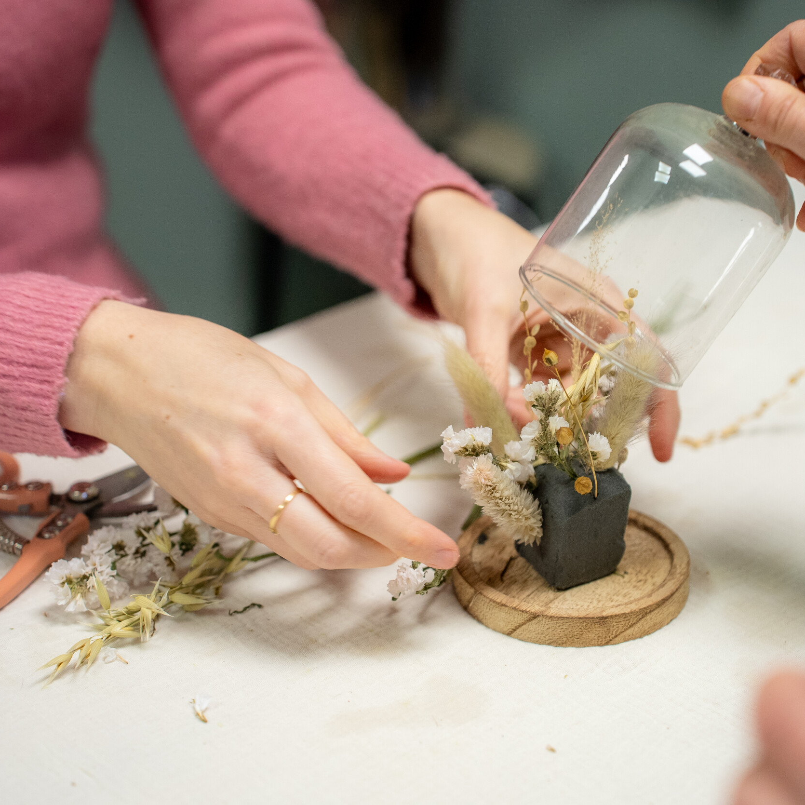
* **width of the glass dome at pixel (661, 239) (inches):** 3.1
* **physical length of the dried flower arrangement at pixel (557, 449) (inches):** 4.7
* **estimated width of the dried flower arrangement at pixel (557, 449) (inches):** 2.9
